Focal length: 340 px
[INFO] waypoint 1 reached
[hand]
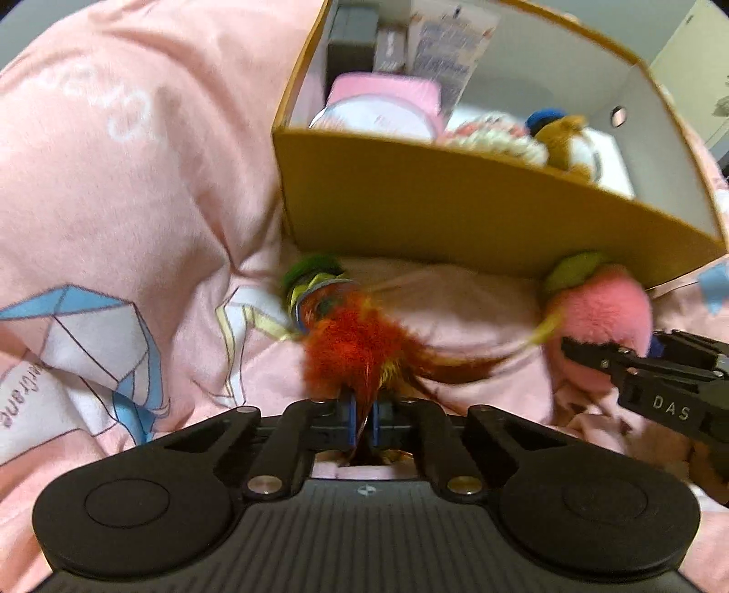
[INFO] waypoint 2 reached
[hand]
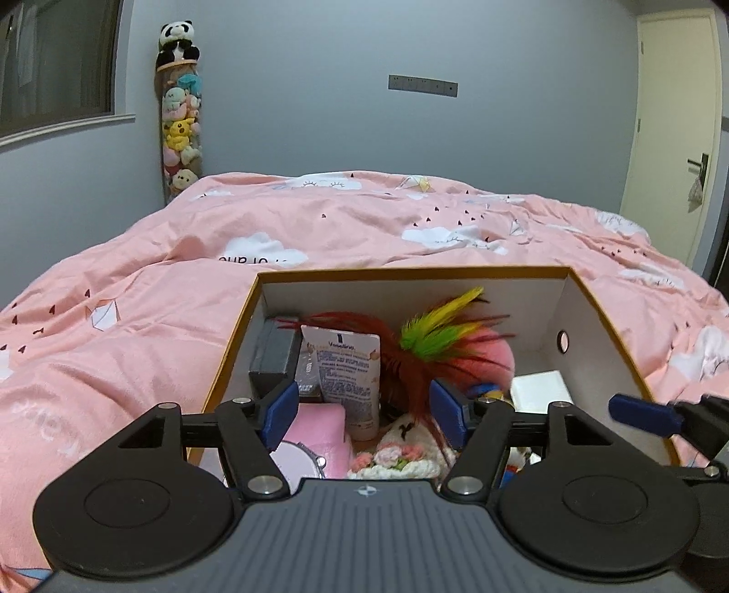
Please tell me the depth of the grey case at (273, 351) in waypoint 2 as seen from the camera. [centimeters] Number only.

27.4

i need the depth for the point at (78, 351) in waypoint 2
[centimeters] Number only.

19.0

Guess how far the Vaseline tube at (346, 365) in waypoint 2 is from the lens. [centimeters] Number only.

24.6

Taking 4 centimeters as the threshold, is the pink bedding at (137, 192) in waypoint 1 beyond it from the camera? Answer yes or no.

Yes.

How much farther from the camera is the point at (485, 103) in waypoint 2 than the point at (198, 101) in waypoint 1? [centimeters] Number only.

163.5

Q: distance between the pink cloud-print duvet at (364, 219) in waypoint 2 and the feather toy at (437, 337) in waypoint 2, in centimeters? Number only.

41.0

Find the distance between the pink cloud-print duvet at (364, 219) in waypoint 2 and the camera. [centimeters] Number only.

61.7

